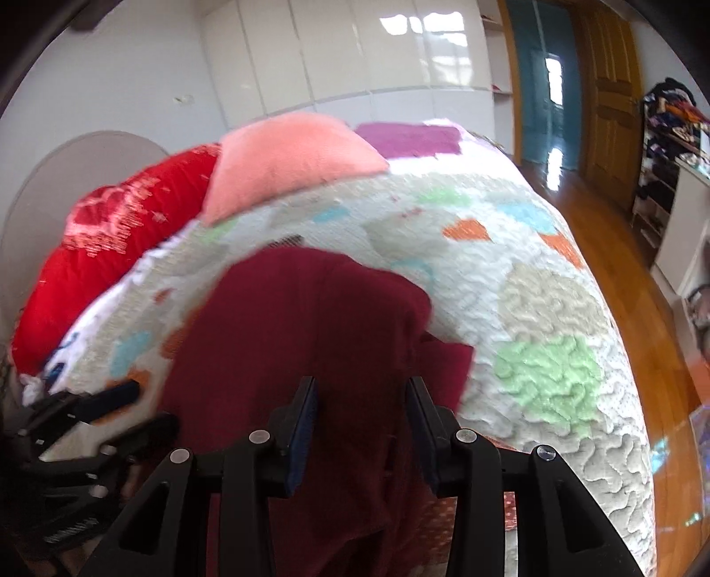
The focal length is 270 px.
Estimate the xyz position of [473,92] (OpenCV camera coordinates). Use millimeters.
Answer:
(795, -1513, 1274)

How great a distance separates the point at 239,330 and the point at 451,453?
147mm

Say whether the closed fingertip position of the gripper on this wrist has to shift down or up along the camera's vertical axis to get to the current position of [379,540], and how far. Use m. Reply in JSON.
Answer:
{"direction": "down", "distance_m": 0.064}

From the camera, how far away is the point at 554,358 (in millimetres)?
172

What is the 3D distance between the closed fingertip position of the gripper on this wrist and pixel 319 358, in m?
0.027

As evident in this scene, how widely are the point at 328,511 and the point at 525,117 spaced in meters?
3.127

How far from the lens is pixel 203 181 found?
602mm

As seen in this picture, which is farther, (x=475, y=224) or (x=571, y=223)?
(x=571, y=223)

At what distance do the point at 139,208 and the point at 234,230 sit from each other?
1.025ft

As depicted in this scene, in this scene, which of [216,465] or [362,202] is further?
[362,202]

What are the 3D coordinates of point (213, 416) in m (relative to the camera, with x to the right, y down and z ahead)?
(-0.078, 0.055, 0.128)

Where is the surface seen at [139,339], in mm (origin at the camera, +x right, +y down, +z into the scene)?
(-309, 35, 299)

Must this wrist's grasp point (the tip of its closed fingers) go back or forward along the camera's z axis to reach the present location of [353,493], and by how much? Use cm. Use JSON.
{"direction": "back", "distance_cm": 3.1}

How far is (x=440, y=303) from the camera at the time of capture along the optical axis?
0.777 ft

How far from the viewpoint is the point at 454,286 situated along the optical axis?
0.813 feet

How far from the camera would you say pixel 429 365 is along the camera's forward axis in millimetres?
158

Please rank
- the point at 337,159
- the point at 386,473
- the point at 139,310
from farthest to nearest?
1. the point at 337,159
2. the point at 139,310
3. the point at 386,473

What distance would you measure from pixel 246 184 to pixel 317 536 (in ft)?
1.887

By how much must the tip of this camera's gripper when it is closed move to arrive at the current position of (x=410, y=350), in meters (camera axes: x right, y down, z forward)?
(0.027, -0.018, 0.010)

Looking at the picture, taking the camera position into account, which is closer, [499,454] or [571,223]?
[499,454]

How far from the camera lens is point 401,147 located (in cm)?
63.3

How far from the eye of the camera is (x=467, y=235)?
30.3cm

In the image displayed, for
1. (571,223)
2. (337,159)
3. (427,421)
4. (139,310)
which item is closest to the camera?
(427,421)

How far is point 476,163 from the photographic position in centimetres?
51.8

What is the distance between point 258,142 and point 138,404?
547 millimetres

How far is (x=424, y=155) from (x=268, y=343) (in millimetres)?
652

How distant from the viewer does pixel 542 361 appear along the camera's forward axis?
173 millimetres
